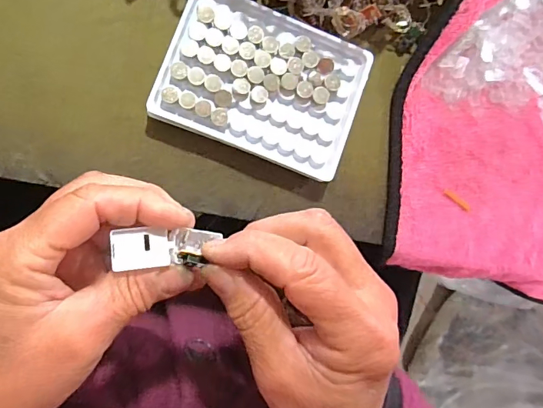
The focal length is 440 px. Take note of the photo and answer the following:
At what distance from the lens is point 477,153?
33.8 centimetres

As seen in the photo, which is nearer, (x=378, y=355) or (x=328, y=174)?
(x=378, y=355)

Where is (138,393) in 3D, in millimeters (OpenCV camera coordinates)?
(-96, 134, 317)

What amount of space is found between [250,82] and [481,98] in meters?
0.176

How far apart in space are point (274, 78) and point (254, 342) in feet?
0.527

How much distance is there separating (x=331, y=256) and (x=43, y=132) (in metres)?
0.193

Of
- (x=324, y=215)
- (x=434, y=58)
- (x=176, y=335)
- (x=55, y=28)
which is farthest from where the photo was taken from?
(x=176, y=335)

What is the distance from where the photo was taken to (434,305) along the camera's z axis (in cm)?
114.0

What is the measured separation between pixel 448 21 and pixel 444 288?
93.9 centimetres

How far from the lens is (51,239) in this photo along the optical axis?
180mm

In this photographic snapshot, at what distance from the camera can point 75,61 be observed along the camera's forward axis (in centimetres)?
26.5

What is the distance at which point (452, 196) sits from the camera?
33.3 centimetres

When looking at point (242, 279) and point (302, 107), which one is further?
point (302, 107)

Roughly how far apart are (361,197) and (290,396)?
0.151m

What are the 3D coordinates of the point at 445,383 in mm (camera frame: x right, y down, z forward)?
(372, 386, 1053)

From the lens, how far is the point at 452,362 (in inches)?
42.43

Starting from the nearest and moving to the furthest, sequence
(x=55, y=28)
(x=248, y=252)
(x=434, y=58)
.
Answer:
(x=248, y=252) → (x=55, y=28) → (x=434, y=58)

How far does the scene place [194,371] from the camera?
13.26 inches

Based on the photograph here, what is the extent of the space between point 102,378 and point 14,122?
0.624 feet

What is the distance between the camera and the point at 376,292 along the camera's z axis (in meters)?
0.222

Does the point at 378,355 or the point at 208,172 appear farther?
the point at 208,172

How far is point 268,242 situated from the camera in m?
0.202

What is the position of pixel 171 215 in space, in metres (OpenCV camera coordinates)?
(-0.048, 0.005, 0.205)
